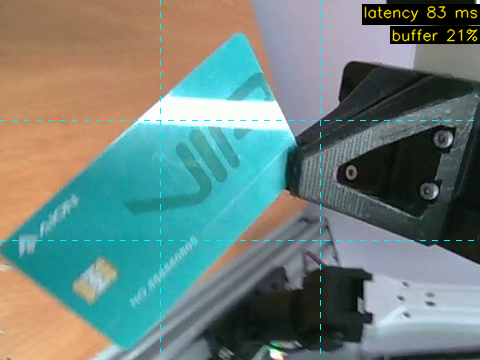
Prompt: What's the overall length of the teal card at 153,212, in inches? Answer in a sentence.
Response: The overall length of the teal card at 153,212 works out to 3.2 inches.

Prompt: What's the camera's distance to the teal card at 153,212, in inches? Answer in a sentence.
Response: The teal card at 153,212 has a depth from the camera of 5.1 inches.

